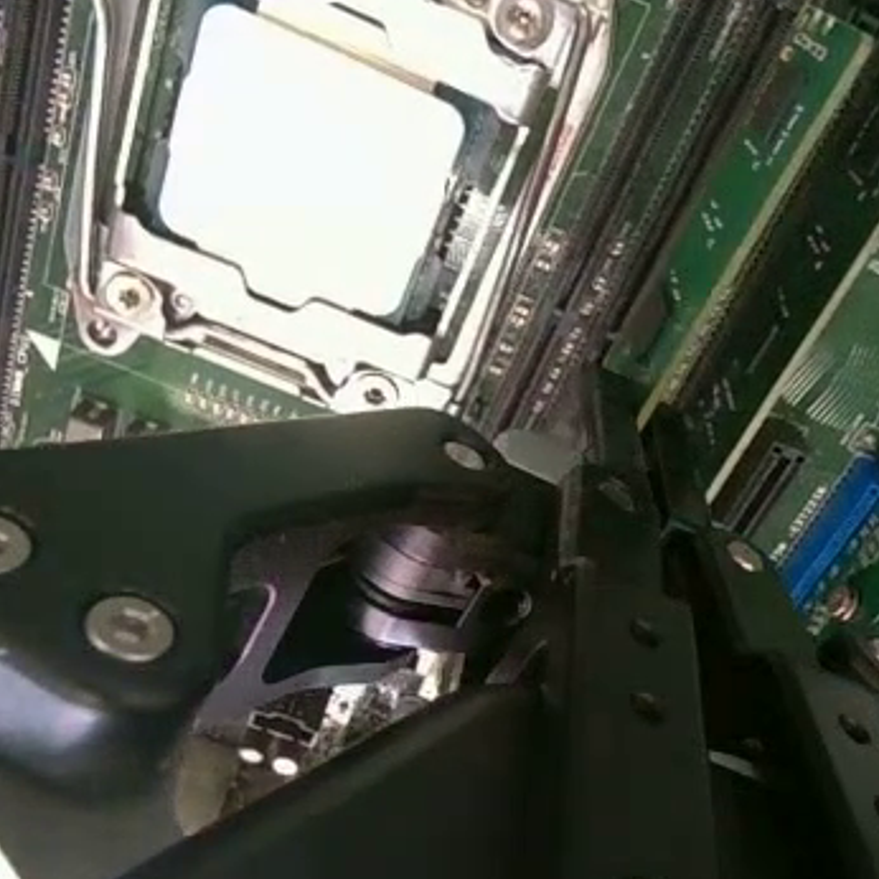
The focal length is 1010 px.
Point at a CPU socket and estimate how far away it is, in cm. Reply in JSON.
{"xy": [349, 90], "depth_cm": 15.5}
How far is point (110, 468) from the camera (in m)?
0.087
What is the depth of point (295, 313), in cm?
17.6
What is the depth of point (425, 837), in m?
0.073
